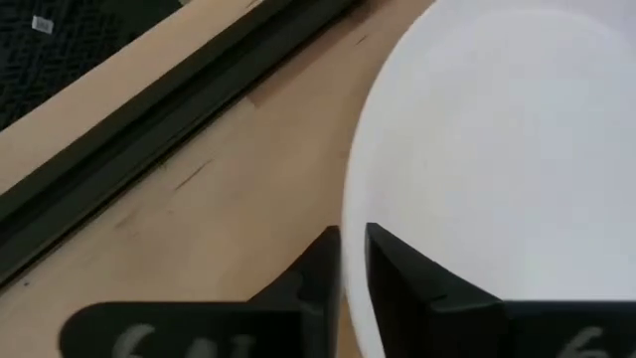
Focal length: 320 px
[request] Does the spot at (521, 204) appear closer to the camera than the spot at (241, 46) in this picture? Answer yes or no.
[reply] no
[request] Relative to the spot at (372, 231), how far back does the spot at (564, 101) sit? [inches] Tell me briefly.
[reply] My estimate is 1.7 inches.
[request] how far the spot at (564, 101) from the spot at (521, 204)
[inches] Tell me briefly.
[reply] The distance is about 2.0 inches.
